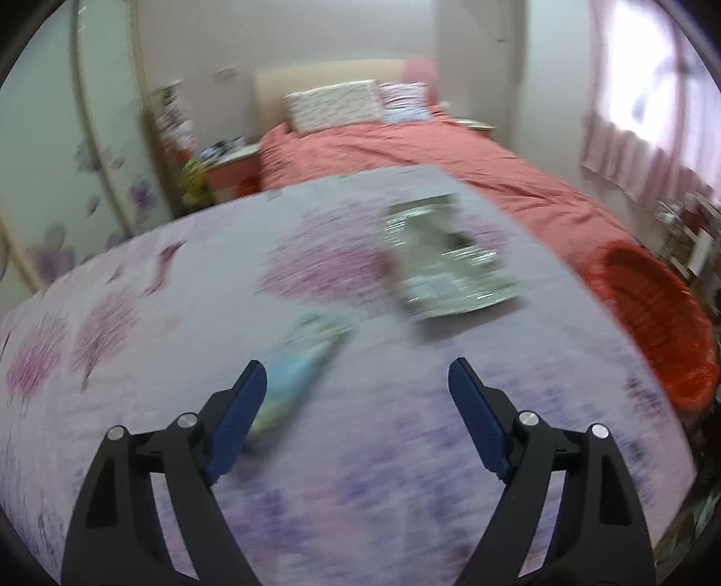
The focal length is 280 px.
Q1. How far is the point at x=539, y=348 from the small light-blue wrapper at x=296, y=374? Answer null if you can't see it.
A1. about 0.170 m

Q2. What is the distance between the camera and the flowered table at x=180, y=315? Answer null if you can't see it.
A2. about 0.207 m

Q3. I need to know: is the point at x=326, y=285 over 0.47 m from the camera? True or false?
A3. false

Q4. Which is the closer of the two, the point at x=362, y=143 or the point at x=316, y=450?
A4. the point at x=316, y=450

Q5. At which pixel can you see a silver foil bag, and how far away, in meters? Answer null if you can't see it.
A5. x=446, y=261, 0.234 m

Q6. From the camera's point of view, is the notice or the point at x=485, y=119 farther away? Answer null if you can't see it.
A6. null

